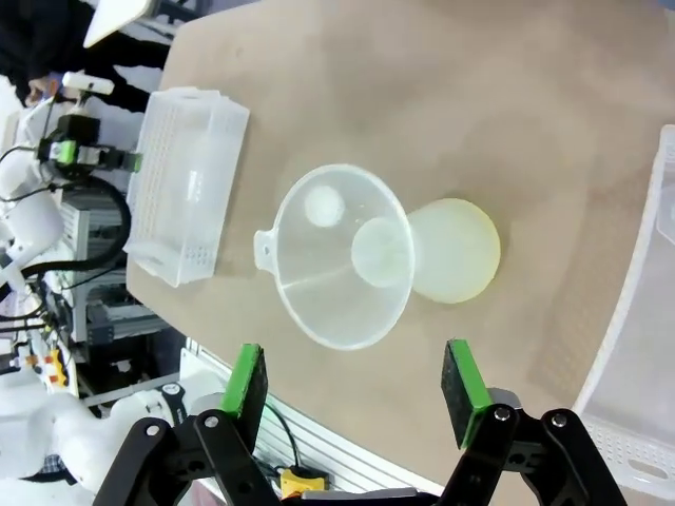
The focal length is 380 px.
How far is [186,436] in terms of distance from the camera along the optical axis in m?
0.094

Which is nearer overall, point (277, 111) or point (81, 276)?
point (277, 111)

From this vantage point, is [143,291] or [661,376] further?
[143,291]

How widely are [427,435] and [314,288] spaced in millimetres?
275

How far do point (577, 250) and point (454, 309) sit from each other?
0.142 metres

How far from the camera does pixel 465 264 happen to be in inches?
11.98

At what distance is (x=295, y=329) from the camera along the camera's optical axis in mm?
503

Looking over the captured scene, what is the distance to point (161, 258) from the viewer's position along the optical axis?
23.69 inches

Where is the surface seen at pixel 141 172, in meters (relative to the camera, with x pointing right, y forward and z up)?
(-0.357, 0.621, 0.156)

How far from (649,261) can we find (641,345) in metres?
0.081

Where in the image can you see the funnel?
(343, 254)

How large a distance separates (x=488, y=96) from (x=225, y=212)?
1.337 ft

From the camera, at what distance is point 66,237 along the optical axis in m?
1.411

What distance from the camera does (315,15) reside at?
1.567ft

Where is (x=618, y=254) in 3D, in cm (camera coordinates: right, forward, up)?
(26.5, 29.6, 0.4)

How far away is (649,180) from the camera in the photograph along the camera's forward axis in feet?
0.900

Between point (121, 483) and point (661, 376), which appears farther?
point (661, 376)

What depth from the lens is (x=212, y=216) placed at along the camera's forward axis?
0.555 m
